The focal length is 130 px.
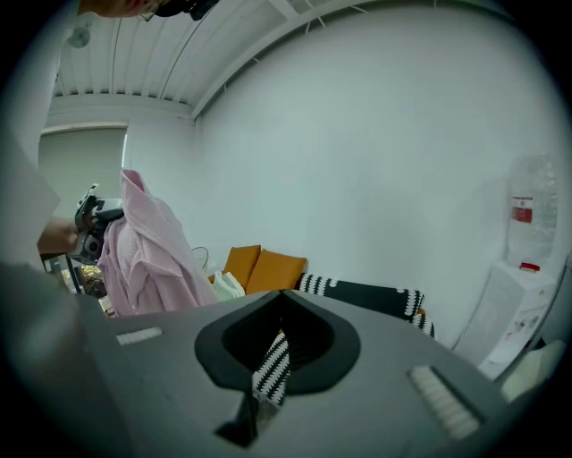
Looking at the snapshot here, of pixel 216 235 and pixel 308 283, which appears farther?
pixel 216 235

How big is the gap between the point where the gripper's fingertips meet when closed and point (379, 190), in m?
0.793

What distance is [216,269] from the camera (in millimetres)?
1810

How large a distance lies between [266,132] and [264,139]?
2.62 inches

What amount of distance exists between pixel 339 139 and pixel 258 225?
0.937 meters

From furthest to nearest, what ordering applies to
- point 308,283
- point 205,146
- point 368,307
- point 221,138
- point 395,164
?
point 205,146 > point 221,138 > point 308,283 > point 368,307 > point 395,164

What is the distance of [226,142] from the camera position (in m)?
1.413

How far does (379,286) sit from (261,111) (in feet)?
5.587

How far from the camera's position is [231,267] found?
1.268 meters

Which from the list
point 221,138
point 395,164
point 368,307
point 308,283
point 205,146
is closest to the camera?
point 395,164

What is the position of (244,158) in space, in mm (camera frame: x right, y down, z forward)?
(-408, -683, 1256)

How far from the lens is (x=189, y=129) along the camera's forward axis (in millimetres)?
1712

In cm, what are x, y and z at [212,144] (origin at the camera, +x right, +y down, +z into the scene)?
(-102.7, -115.9, 161.1)

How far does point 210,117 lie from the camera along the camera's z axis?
5.312ft

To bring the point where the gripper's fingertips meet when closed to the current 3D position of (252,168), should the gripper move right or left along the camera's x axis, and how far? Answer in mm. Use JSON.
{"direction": "left", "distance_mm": 298}

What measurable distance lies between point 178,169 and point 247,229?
158.3cm

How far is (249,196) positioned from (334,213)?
81.5 centimetres

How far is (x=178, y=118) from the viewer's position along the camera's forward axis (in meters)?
1.532

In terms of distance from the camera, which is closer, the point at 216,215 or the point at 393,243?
the point at 393,243

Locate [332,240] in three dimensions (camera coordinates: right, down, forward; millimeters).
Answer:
(316, 92, 855)

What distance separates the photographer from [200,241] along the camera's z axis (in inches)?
76.70

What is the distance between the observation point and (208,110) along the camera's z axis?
5.420 feet

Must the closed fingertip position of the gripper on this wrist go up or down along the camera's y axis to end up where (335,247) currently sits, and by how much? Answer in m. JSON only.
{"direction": "down", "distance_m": 0.086}

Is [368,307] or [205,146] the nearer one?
[368,307]

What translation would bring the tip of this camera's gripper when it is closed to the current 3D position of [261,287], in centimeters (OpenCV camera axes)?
(-16.7, 40.5, 84.2)

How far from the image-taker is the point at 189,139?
1741mm

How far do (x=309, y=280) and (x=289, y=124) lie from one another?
1.189 meters
